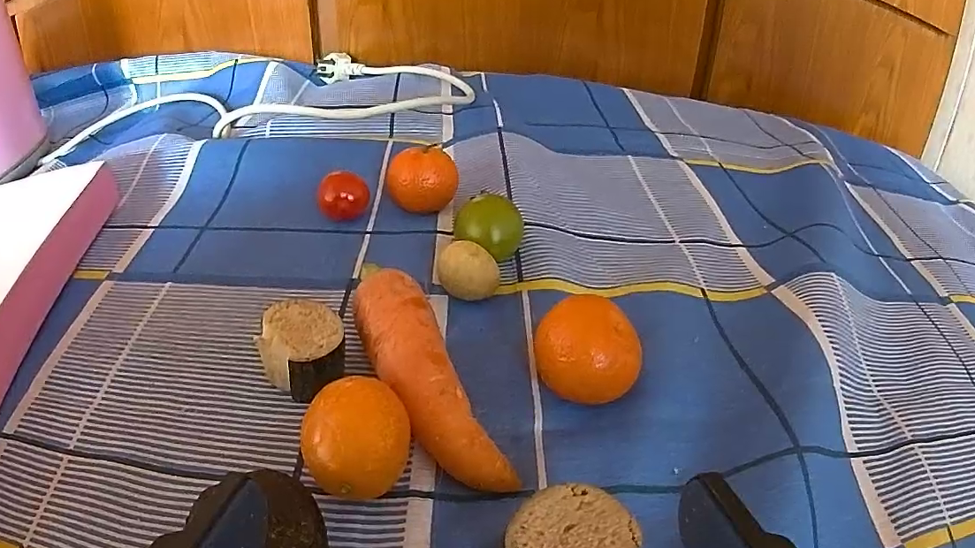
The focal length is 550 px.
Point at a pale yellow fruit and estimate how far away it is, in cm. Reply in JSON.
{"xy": [466, 266], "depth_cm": 23.3}
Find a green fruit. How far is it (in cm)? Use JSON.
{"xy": [491, 218], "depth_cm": 24.9}
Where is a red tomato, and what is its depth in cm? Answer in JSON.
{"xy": [343, 194], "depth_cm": 27.8}
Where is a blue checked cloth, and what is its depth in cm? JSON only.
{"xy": [849, 338], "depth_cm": 21.5}
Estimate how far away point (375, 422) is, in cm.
15.5
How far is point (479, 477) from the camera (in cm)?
16.2
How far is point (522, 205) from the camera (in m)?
0.30
